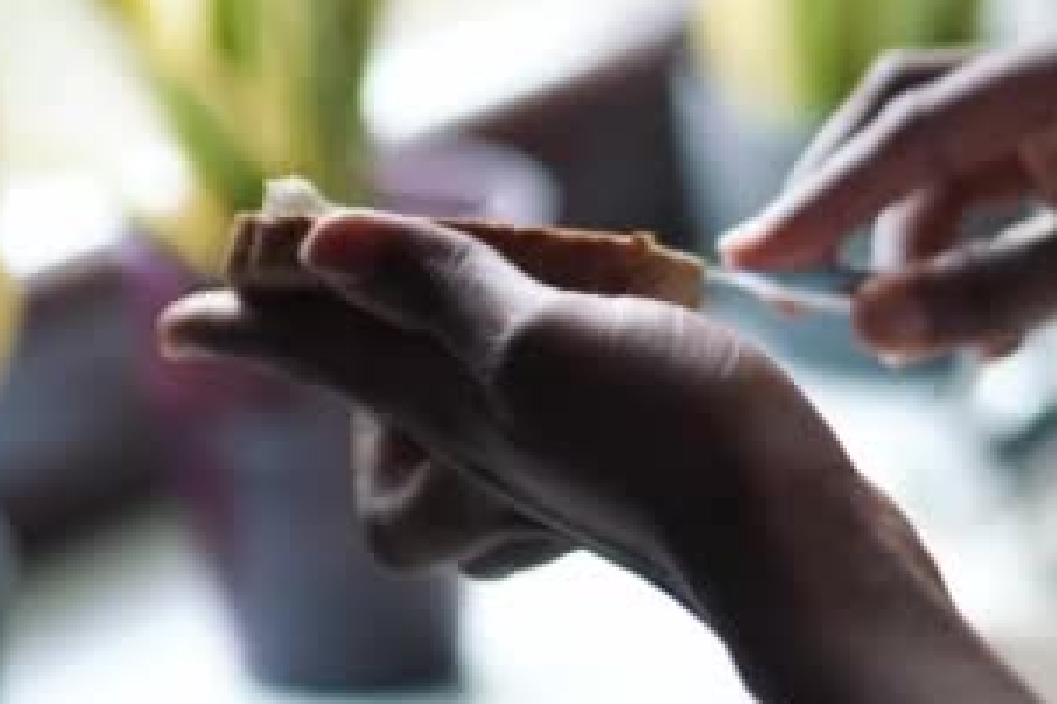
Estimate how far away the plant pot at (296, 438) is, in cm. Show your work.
Endpoints: (407, 142), (292, 692)
True size ~ 20.8 cm
Apparent size = sqrt((407 - 292)**2 + (692 - 142)**2) = 562 px
Focal length ~ 5070 px
Depth = focal length * true size / apparent size = 5070 * 20.8 / 562 = 187.6 cm
